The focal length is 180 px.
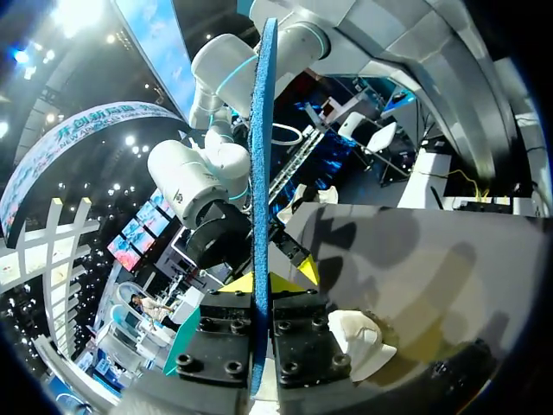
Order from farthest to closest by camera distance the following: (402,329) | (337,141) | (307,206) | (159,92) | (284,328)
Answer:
(159,92) > (337,141) > (307,206) > (402,329) > (284,328)

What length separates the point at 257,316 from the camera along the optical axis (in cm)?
7.8

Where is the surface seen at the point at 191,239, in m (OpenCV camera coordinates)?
(-0.095, 0.038, 0.204)

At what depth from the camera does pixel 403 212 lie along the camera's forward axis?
331mm

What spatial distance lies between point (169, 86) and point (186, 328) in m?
5.273

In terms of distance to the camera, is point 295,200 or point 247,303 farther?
point 295,200

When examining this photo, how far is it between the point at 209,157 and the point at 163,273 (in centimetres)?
623.0

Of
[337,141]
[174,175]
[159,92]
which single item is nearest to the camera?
[174,175]

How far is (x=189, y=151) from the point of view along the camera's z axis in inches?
12.46

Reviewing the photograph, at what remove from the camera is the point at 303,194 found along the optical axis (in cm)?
179.9

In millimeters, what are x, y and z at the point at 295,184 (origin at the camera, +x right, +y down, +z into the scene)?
(344, -314, 2536)

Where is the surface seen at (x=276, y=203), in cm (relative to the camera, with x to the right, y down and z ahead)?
(7.6, -4.6, 247.1)

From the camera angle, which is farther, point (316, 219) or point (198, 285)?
point (198, 285)

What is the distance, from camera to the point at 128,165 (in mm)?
4206

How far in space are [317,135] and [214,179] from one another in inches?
100.48

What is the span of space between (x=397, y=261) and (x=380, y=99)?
2.095 metres

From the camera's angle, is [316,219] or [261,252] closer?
[261,252]

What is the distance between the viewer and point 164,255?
5.280 meters

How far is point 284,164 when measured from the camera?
8.453 ft

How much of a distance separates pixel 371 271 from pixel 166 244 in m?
6.426

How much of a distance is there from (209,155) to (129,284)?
246.54 inches

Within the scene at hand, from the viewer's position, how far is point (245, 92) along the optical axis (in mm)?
292

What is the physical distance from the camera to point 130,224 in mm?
5051
